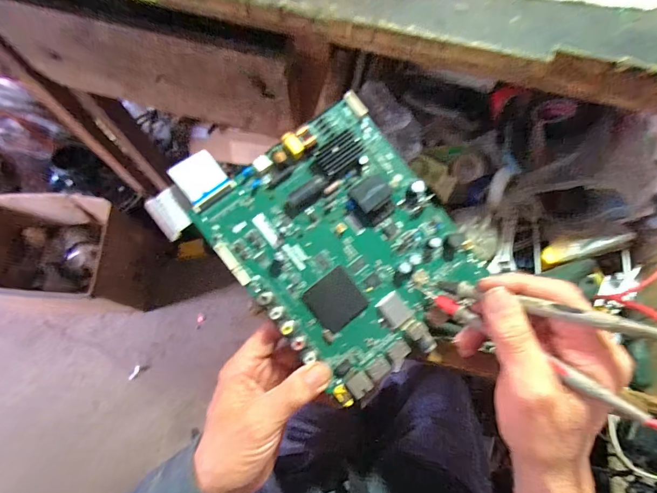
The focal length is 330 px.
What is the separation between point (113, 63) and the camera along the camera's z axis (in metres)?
0.419

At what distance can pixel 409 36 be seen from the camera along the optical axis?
0.268 m

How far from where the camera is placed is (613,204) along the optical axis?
35.3cm

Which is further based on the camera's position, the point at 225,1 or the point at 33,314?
the point at 33,314

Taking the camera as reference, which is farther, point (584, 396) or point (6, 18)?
point (6, 18)

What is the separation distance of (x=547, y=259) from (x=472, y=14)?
0.265 meters

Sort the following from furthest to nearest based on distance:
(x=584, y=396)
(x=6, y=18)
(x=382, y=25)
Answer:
(x=6, y=18), (x=382, y=25), (x=584, y=396)

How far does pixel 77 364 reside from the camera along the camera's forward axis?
95.9 cm

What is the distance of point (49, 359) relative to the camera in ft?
3.297

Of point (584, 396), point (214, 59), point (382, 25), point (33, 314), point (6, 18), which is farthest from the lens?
point (33, 314)

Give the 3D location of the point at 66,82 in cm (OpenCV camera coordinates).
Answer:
(-43.3, -27.1, 55.2)

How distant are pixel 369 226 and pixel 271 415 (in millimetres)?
160

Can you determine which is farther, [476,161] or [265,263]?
[476,161]

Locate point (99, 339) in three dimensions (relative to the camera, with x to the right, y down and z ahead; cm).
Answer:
(-67.7, 27.5, 98.8)

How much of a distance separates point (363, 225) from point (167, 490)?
243 millimetres

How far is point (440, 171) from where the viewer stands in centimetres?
40.5

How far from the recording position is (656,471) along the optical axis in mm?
465

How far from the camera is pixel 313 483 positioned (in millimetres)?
395

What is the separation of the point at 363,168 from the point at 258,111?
22.6cm

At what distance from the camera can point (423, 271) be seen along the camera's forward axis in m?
0.282

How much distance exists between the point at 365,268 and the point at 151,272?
94.6 cm

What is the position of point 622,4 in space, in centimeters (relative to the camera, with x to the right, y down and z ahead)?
(24.1, -19.8, 27.4)

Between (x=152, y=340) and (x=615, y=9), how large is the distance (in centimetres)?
118.3
